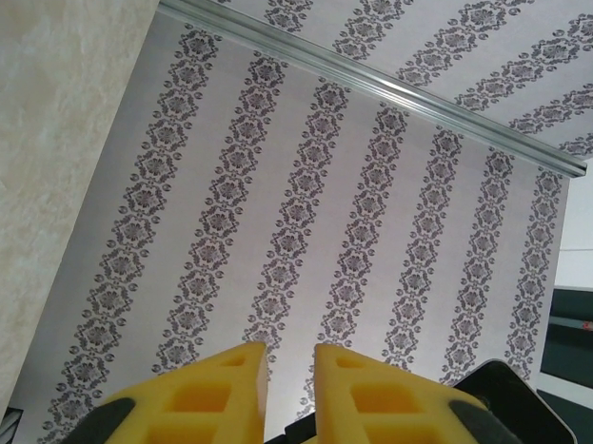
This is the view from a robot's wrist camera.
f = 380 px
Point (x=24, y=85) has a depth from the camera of 31.8 centimetres.
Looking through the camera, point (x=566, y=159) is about 84.2 centimetres away.
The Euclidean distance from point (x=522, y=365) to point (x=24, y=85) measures 96.9 centimetres.
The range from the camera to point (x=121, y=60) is 52.6 centimetres.
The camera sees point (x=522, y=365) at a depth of 80.4 centimetres.
